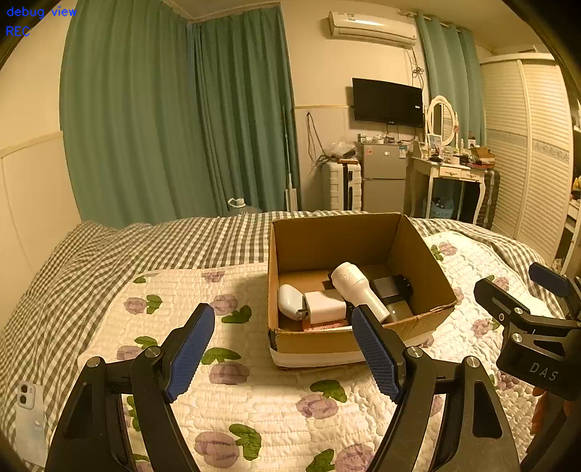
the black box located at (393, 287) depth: 299mm.
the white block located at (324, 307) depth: 286mm.
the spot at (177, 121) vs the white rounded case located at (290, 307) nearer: The white rounded case located at (290, 307).
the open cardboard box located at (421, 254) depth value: 274mm.
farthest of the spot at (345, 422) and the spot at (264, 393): The spot at (264, 393).
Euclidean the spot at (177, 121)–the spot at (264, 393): 1895mm.
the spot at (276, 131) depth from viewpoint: 1964mm.
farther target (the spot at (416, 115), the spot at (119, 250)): The spot at (416, 115).
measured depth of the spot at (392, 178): 1656mm.
